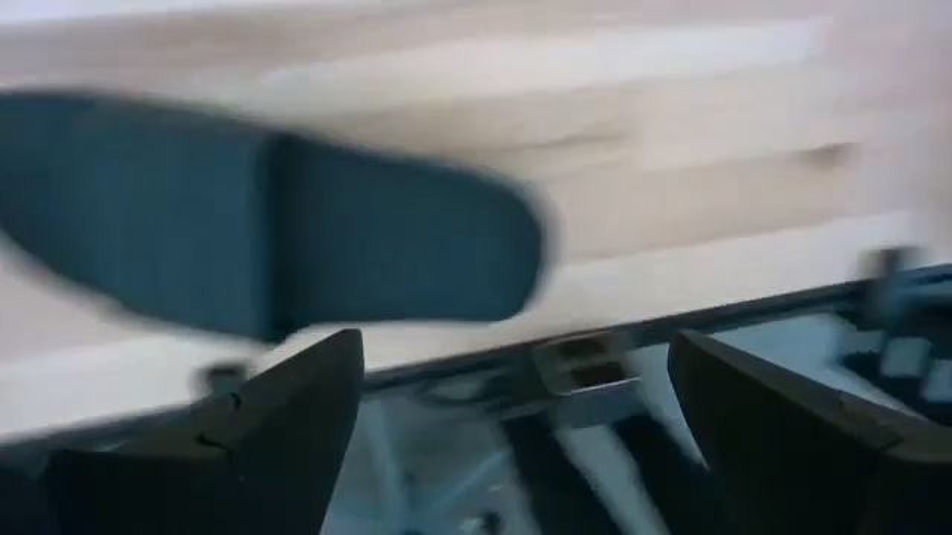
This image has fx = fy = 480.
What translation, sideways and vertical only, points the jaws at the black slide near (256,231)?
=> 9.4 cm to the left / 0.8 cm up
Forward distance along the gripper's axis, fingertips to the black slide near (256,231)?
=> 7.8 cm
